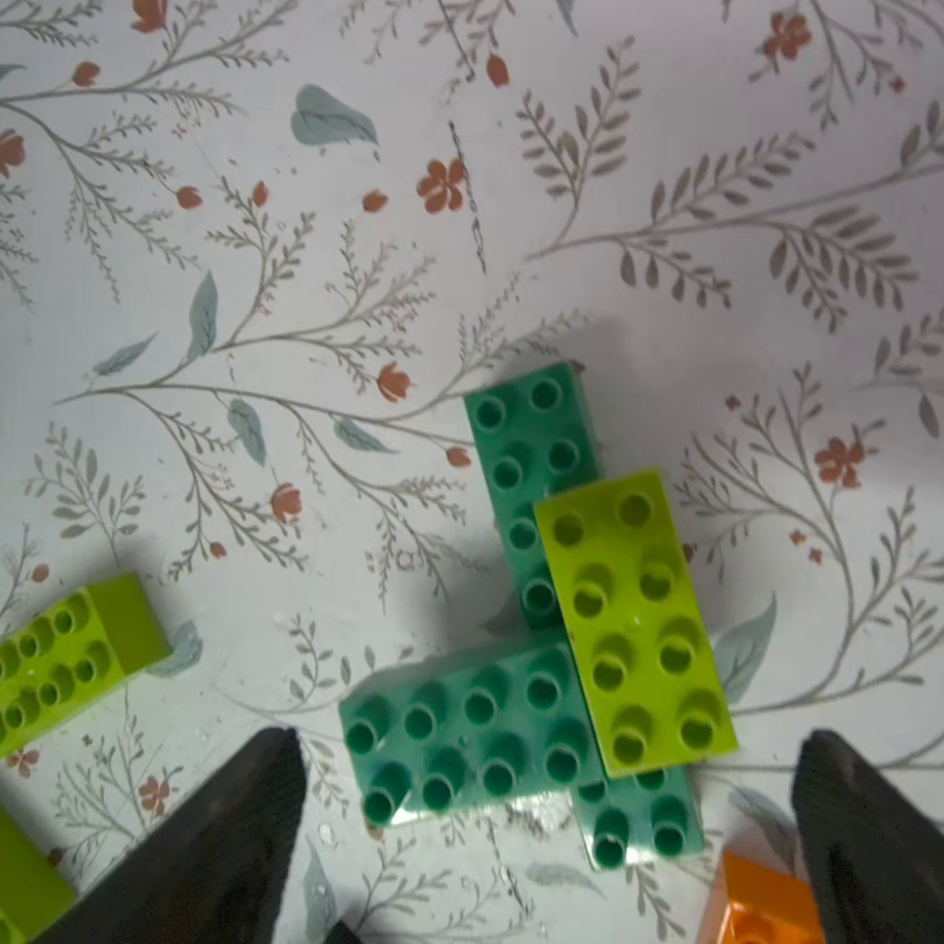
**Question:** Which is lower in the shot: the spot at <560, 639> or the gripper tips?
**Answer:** the gripper tips

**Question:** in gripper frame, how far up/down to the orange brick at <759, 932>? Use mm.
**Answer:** down: 88 millimeters

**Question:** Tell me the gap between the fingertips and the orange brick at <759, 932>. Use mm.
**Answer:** roughly 105 millimeters

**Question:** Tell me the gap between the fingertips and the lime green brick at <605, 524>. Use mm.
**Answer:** roughly 57 millimeters

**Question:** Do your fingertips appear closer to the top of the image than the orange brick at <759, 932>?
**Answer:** yes

